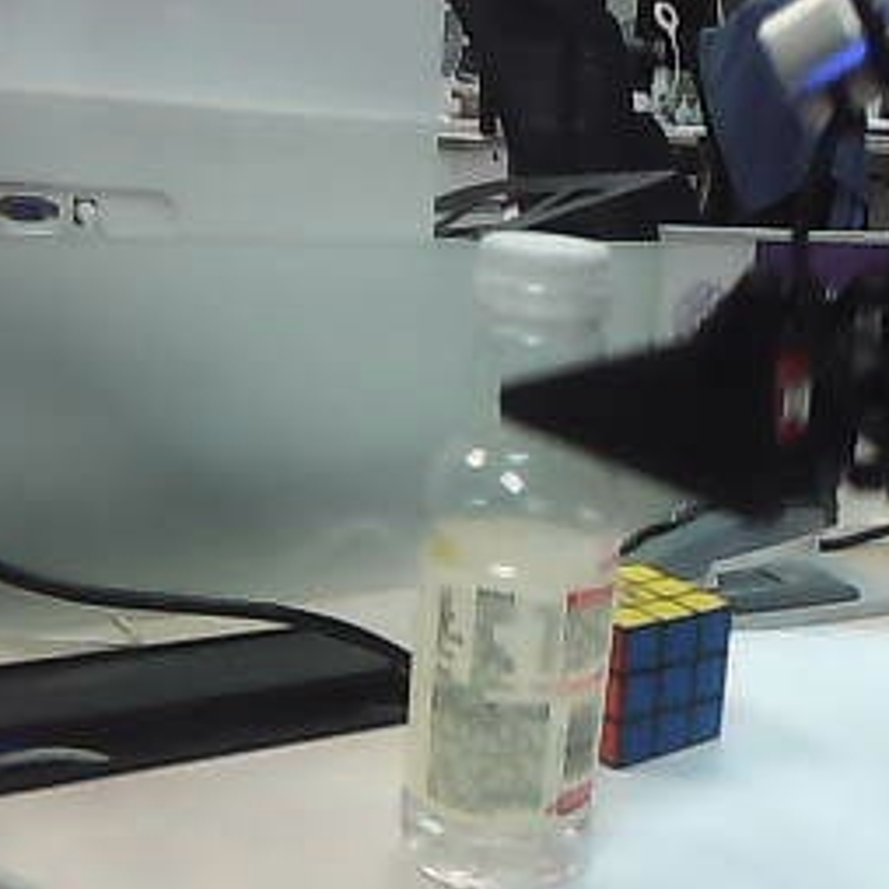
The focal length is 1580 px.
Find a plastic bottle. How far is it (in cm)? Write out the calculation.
Pixel: (519, 554)
Endpoints: (425, 555), (613, 572)
Span in the image = sqrt((613 - 425)^2 + (572 - 555)^2) = 189 px
Actual span: about 5.7 cm
Distance from the camera = focal length * actual span / span in the image = 1580 * 5.7 / 189 = 47.7 cm
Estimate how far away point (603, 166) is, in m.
2.372
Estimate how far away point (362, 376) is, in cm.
72.4
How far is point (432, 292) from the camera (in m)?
0.726
